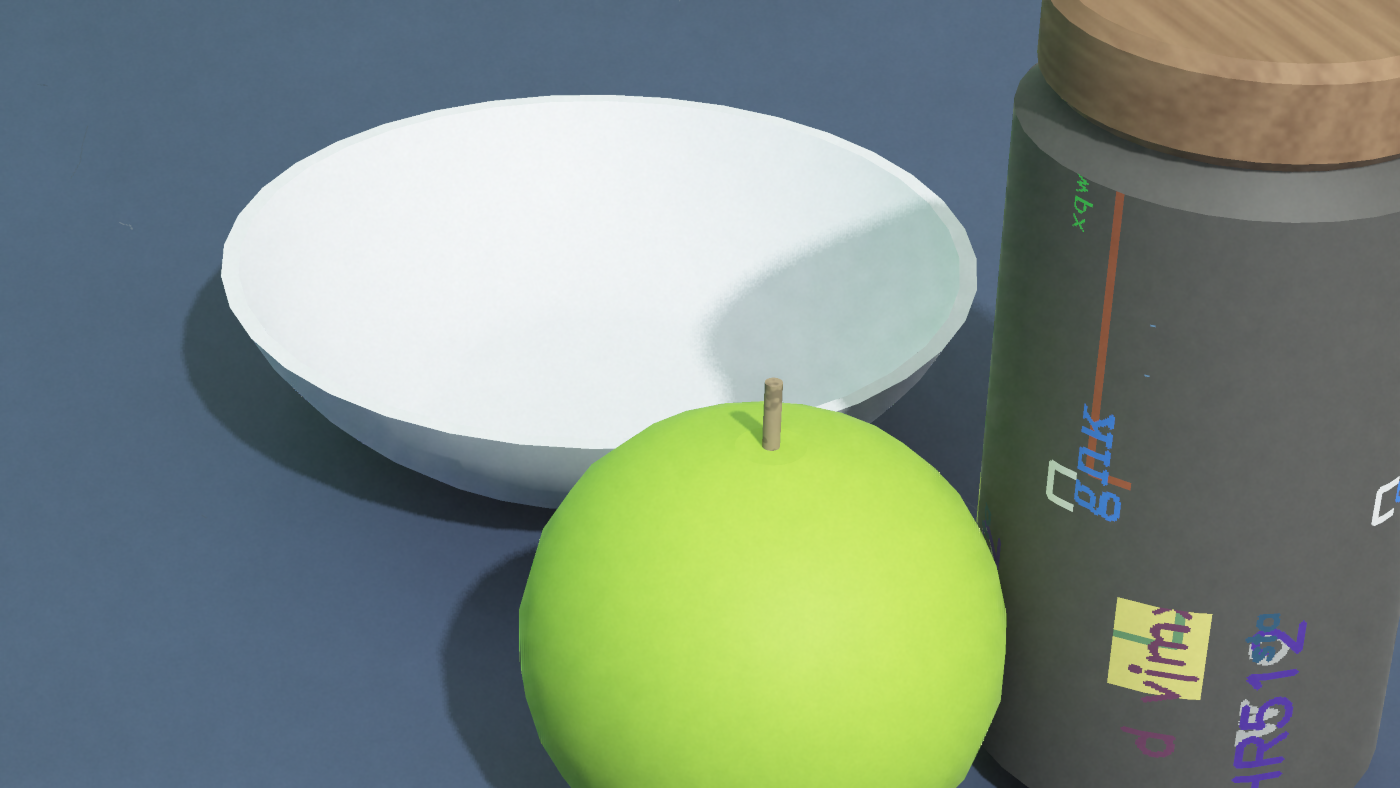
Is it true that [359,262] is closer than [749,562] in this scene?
No

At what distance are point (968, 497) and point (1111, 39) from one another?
5.93 inches

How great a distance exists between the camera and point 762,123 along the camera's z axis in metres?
0.558

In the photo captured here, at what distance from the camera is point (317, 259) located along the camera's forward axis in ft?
1.742

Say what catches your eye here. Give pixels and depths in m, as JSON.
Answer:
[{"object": "bowl", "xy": [589, 280], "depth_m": 0.557}]

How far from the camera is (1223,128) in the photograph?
0.364 m

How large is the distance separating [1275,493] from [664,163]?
20.4 cm

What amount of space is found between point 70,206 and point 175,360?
0.229 ft

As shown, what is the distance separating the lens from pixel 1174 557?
393 millimetres

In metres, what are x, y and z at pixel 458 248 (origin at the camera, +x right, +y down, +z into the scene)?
(-0.046, -0.028, 0.553)

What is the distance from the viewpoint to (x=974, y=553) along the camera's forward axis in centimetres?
39.8

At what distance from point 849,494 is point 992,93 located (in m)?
0.280

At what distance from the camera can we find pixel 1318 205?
1.204 feet

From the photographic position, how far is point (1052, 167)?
0.381 meters

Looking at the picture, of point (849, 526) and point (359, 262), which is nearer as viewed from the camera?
point (849, 526)

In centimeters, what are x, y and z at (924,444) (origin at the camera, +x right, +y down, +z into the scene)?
(4.1, 0.9, 52.0)

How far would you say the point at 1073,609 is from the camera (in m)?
0.405

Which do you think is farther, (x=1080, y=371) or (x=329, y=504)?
(x=329, y=504)
